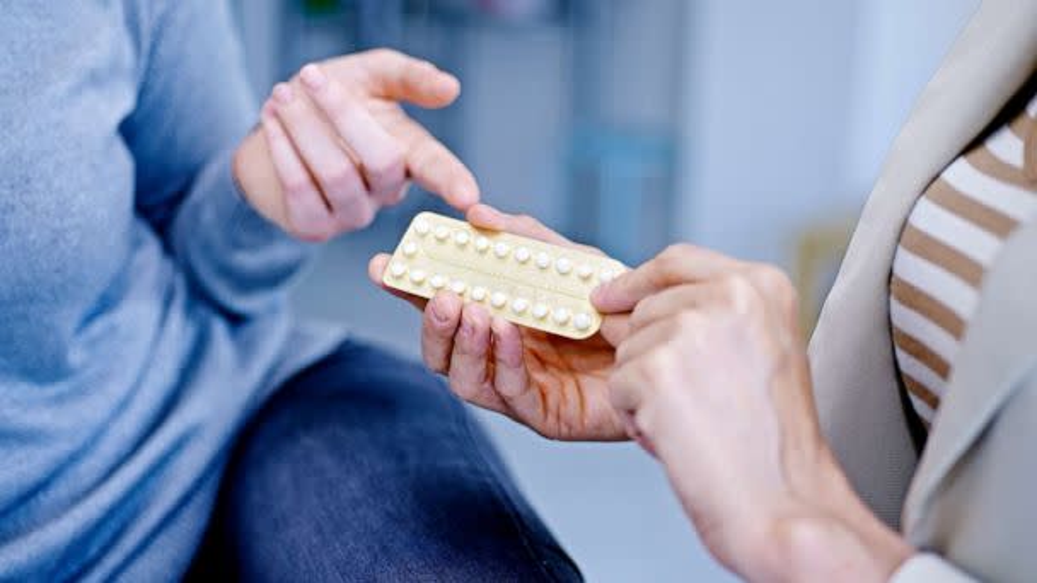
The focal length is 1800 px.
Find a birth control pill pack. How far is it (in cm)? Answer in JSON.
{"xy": [502, 273], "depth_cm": 86.2}
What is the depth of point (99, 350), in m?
0.94
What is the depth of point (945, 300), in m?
0.78
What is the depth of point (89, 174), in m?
0.91
